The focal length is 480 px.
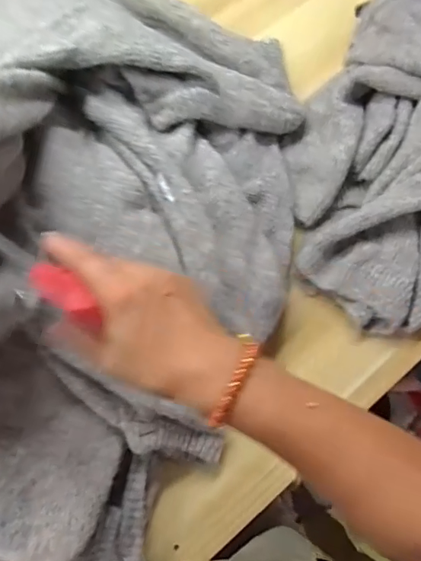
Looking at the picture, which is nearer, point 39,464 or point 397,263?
point 39,464

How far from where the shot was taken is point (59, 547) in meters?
0.504

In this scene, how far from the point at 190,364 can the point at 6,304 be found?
0.194 meters

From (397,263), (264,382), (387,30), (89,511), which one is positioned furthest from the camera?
(387,30)

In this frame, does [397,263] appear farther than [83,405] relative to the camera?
Yes

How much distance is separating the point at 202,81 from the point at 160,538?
560 mm

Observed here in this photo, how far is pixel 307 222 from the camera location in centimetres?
67.9

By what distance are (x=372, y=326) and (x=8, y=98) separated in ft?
1.676

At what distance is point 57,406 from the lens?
1.726ft

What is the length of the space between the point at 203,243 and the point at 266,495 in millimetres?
327

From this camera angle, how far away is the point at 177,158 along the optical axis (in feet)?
1.958

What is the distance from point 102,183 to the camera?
1.752ft

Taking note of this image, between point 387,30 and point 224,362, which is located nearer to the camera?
point 224,362

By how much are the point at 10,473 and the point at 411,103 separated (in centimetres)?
70.6

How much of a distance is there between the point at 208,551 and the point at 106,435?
0.199 m

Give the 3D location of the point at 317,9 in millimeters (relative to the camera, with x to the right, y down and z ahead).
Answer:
(191, -483, 848)

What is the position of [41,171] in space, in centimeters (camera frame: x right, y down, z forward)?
(-18.9, -12.2, 53.8)

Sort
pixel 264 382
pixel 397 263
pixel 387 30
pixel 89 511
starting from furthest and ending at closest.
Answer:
1. pixel 387 30
2. pixel 397 263
3. pixel 89 511
4. pixel 264 382

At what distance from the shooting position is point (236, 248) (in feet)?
1.964

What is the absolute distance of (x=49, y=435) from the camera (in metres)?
0.525

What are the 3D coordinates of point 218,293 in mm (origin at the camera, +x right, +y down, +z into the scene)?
(9, 15, 550)

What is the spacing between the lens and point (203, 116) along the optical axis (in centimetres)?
60.3

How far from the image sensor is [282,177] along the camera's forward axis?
0.681m
